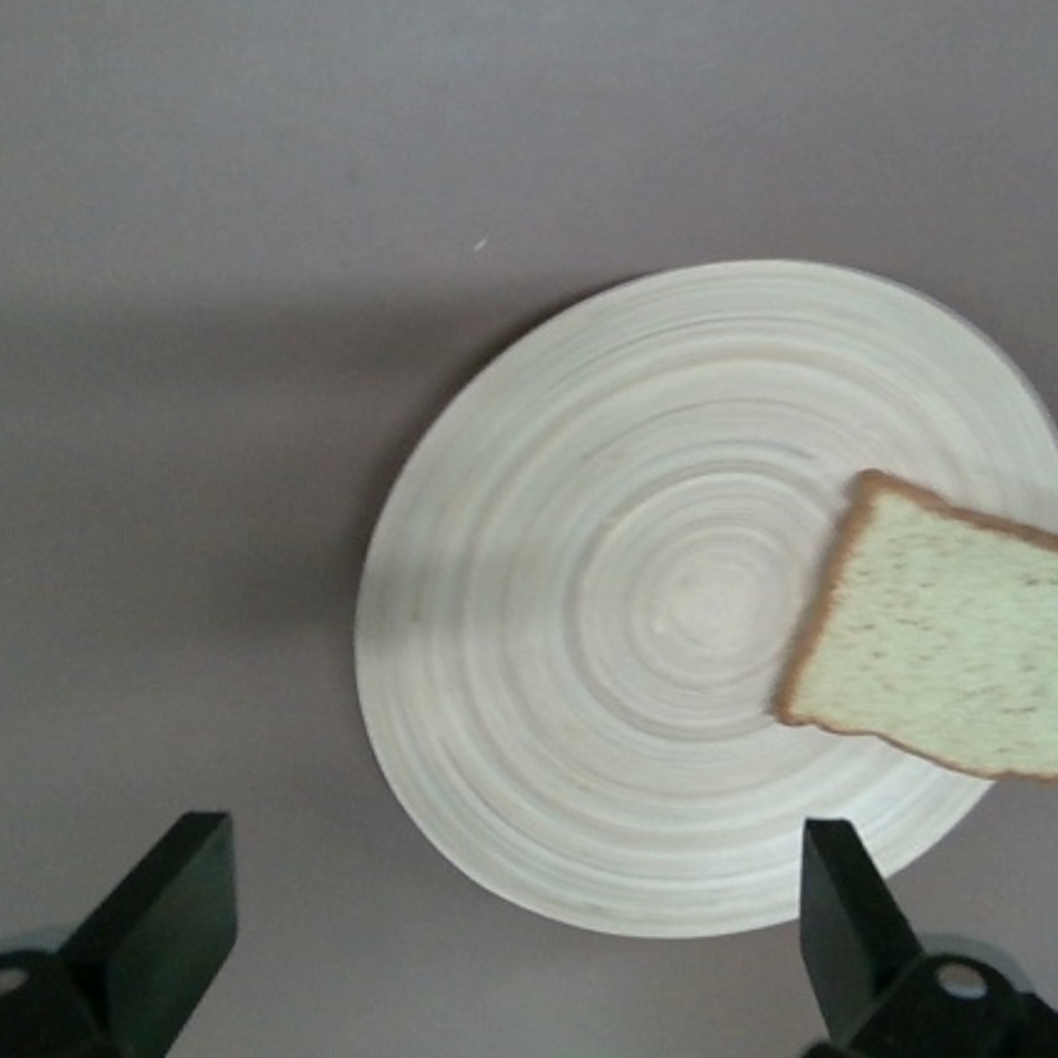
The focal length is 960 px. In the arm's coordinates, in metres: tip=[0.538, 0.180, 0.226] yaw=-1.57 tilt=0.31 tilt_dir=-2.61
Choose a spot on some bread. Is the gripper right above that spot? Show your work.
Bread: at (974, 638)
Going straight down, the gripper lands at: (464, 451)
Offset right in the picture ≈ 0.203 m
Offset up in the picture ≈ -0.088 m
Picture right, in the arm's axes = (cos(yaw), sin(yaw)) = (cos(-1.57), sin(-1.57)) = (0.001, -1.000)
Picture up, in the arm's axes = (-sin(yaw), cos(yaw)) = (1.000, 0.001)
Move = offset right × picture right + offset up × picture up = 0.203 × (0.001, -1.000) + (-0.088) × (1.000, 0.001) = (-0.088, -0.203) m
Goal = tip + move = (0.538, 0.180) + (-0.088, -0.203) = (0.450, -0.023) m
Length of the move = √((-0.088)² + (-0.203)²) = 0.221 m
Lined up (within 0.02 m)? 0.221 ≥ 0.02, so no
